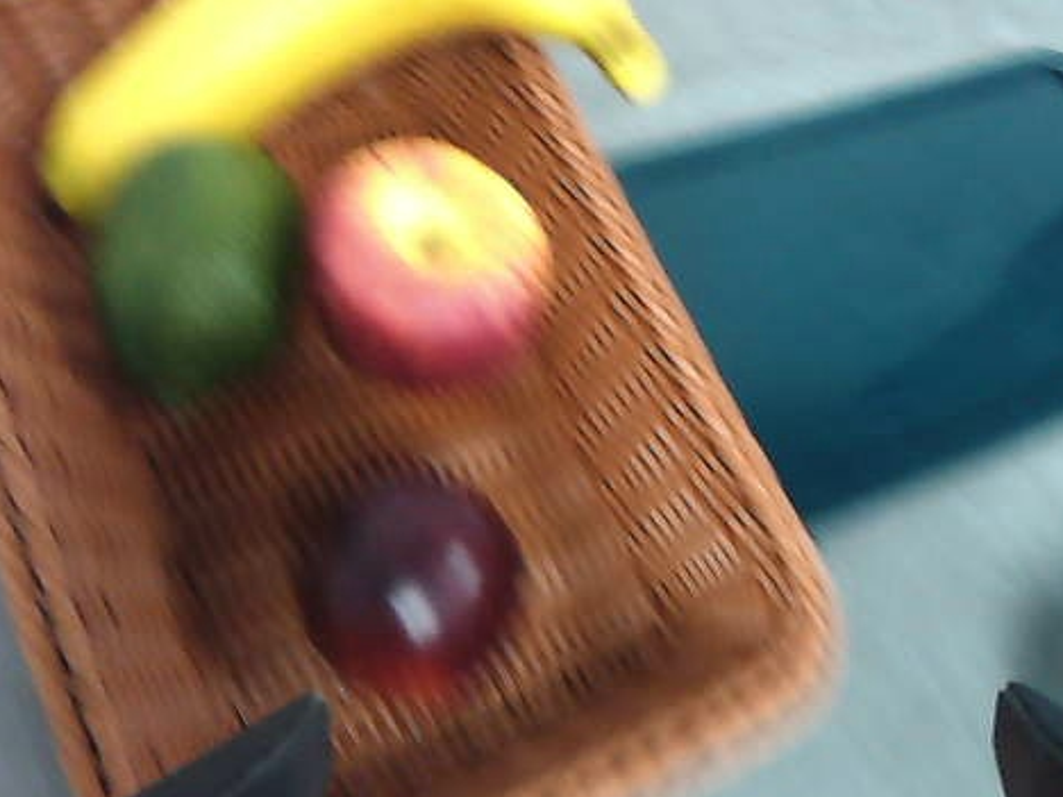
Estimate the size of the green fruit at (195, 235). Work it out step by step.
Real span ≈ 7.3 cm
Edges: (195, 144), (195, 396)
Span in the image = 396 − 144 = 252 px
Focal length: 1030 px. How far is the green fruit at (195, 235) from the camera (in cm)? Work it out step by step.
Distance = focal length × real span / span in the image = 1030 × 7.3 / 252 = 29.8 cm
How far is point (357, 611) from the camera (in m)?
0.267
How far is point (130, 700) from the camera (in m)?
0.256
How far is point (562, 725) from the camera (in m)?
0.306
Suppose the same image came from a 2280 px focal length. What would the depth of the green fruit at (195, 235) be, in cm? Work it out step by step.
Distance = focal length × real span / span in the image = 2280 × 7.3 / 252 = 66.0 cm
